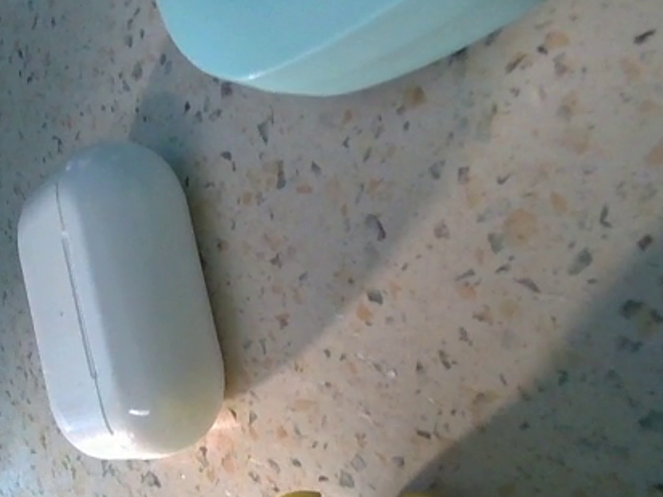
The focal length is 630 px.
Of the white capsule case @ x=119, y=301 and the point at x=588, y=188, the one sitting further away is the white capsule case @ x=119, y=301.
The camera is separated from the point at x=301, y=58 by 7 cm.
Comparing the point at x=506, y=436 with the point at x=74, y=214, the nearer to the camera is the point at x=506, y=436.
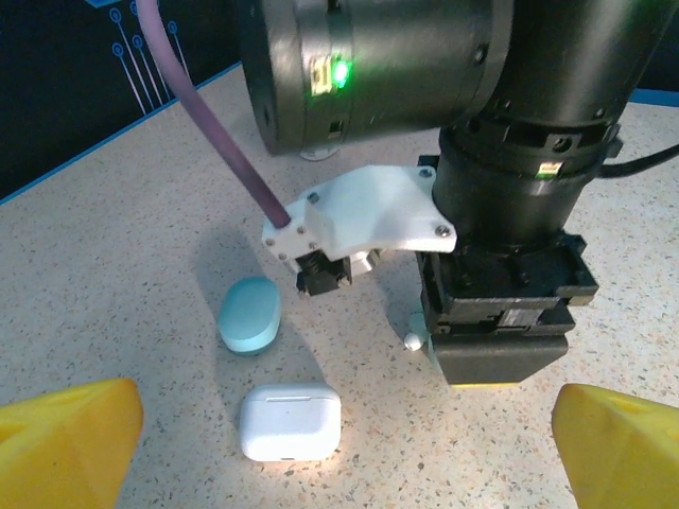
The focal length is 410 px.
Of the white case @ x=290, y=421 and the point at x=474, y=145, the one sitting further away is the white case @ x=290, y=421.
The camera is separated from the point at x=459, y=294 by 15 cm.
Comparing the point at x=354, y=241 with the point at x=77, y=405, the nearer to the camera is the point at x=77, y=405.
